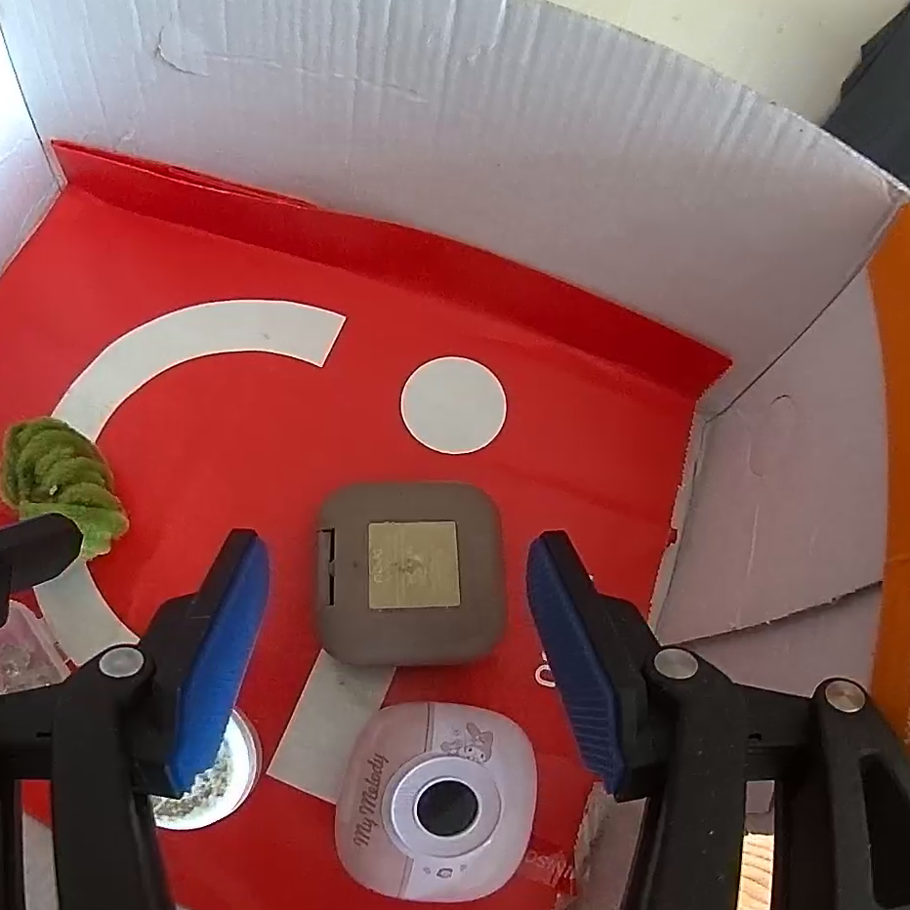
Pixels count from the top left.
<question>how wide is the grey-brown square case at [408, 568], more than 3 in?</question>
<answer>No</answer>
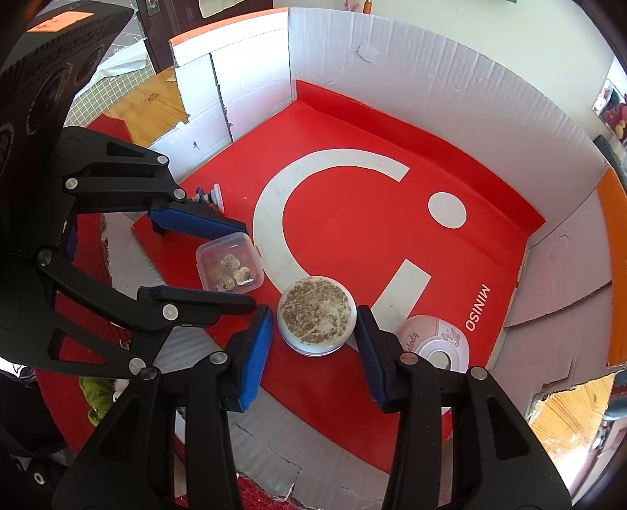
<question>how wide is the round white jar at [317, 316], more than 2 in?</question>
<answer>No</answer>
